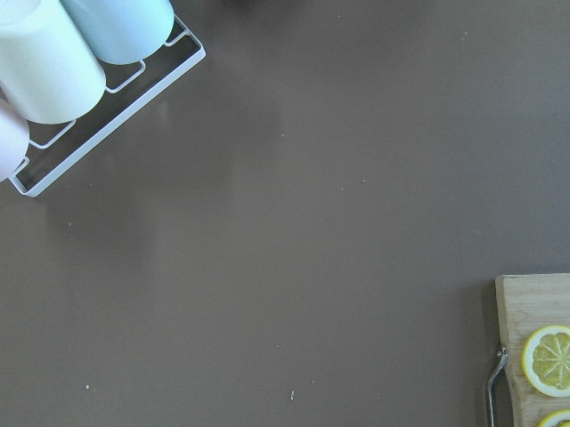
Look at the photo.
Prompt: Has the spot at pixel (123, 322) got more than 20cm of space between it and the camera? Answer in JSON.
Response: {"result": true}

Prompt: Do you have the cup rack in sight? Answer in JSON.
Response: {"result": true}

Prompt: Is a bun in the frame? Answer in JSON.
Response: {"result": false}

